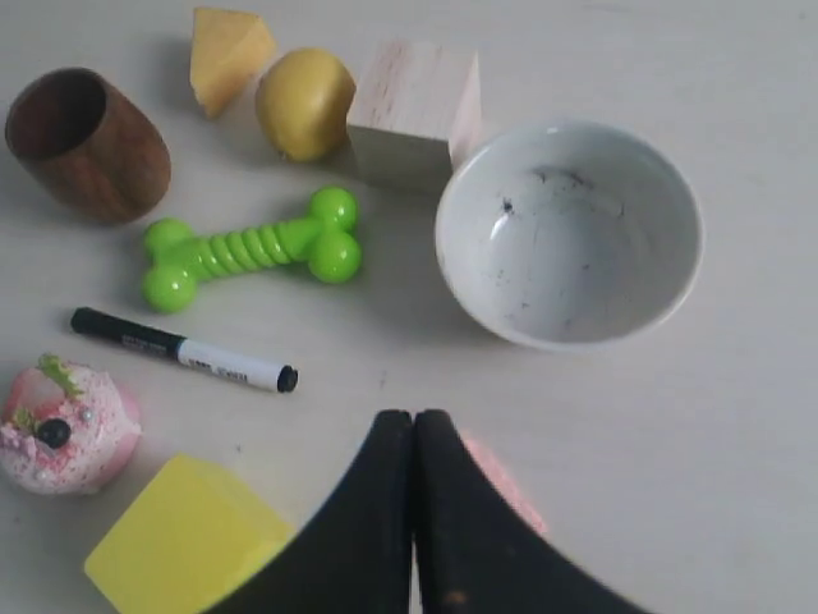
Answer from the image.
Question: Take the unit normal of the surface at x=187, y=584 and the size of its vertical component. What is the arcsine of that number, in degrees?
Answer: Approx. 89°.

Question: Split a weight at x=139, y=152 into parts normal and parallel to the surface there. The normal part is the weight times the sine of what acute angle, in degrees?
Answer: Approx. 4°.

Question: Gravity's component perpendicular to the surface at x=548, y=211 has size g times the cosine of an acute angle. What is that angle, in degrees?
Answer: Approx. 21°.

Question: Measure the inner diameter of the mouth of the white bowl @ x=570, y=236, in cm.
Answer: Approx. 11.9cm.

